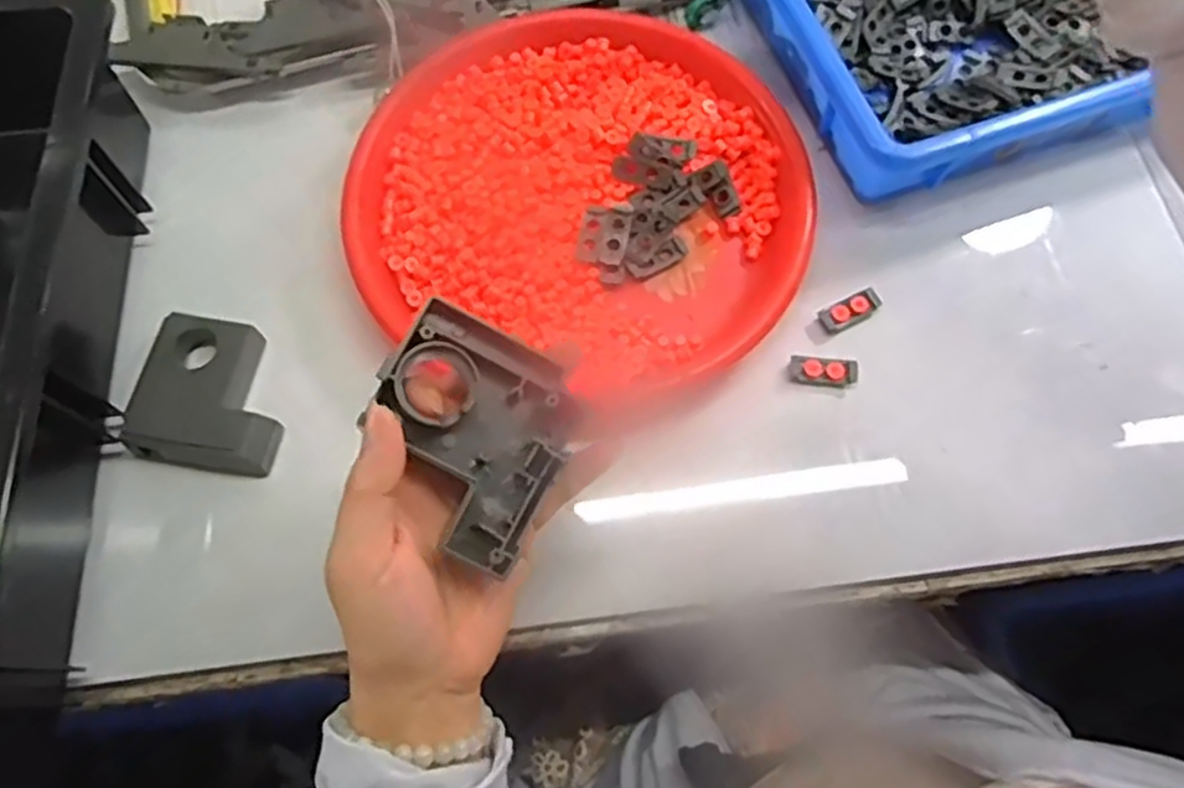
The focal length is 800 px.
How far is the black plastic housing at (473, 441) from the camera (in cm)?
30.5
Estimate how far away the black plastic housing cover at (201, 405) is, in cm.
43.1
